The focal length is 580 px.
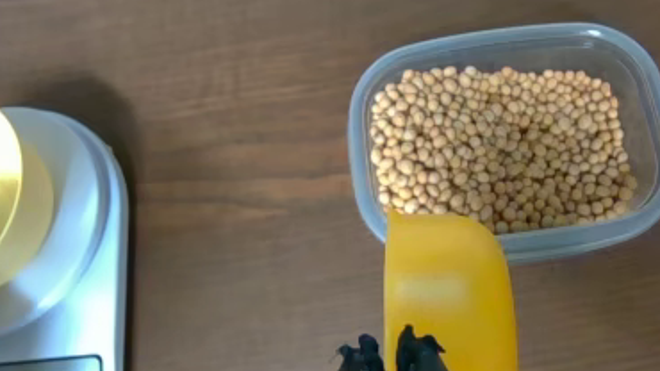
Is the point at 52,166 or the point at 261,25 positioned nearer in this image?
the point at 52,166

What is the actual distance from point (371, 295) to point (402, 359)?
26.1 centimetres

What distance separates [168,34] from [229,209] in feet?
0.471

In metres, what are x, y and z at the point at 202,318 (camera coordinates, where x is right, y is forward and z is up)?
(-0.076, 0.355, -0.080)

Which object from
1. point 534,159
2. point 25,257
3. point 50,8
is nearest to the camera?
point 534,159

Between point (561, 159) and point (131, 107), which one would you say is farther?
point (131, 107)

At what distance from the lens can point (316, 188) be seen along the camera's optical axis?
368mm

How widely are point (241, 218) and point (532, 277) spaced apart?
0.181 m

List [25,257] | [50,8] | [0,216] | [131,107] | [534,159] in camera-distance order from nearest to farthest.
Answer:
[534,159] < [25,257] < [0,216] < [131,107] < [50,8]

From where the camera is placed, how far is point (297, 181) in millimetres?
373

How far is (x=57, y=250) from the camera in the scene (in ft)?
1.126

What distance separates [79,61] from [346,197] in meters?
0.225

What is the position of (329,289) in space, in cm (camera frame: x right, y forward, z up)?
(0.0, 34.7, -6.2)

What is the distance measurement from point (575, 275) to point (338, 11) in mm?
236

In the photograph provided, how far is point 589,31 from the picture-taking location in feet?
0.959

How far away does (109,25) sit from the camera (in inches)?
17.20

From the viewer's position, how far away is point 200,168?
0.387m

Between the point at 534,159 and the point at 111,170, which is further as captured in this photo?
the point at 111,170

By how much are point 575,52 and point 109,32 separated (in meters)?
0.323

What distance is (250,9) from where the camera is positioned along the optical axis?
0.421 metres

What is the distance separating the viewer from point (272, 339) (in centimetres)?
34.4

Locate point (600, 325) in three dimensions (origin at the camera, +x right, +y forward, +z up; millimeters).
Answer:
(152, 314, -79)

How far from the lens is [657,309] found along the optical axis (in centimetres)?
31.1
